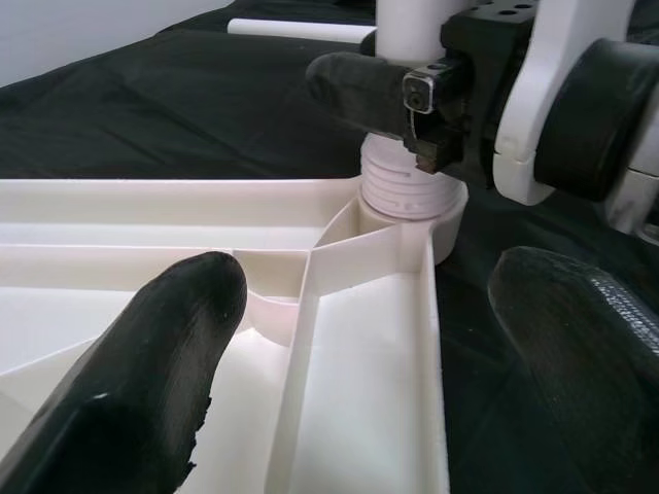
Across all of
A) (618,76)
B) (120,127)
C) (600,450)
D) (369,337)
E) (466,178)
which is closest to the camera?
(600,450)

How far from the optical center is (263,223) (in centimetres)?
26.9

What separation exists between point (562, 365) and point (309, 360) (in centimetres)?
13.7

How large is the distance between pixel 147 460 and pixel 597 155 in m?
0.128

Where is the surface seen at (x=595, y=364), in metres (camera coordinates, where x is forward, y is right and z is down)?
(0.067, 0.042, 0.019)

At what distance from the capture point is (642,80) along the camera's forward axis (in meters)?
0.110

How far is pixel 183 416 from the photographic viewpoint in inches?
2.72

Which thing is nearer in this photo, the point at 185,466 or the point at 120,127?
the point at 185,466

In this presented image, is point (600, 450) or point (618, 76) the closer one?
point (600, 450)

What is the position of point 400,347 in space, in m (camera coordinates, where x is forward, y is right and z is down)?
(0.201, 0.032, 0.048)

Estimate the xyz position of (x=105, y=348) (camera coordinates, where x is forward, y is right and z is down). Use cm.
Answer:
(6.2, -3.4, 1.5)

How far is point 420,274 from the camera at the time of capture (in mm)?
227

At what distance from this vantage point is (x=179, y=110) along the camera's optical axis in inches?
15.41

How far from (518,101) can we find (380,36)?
7.4 cm

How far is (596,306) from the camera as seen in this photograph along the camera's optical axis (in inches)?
2.69

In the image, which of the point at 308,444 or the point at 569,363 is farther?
the point at 308,444

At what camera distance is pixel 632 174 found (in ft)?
0.379

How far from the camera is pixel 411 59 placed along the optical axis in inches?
6.44

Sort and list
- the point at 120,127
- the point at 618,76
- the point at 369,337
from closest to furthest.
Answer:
the point at 618,76 → the point at 369,337 → the point at 120,127

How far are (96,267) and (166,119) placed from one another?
20.5 centimetres

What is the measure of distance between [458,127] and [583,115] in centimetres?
4.0

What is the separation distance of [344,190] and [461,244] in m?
0.079

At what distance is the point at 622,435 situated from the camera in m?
0.062
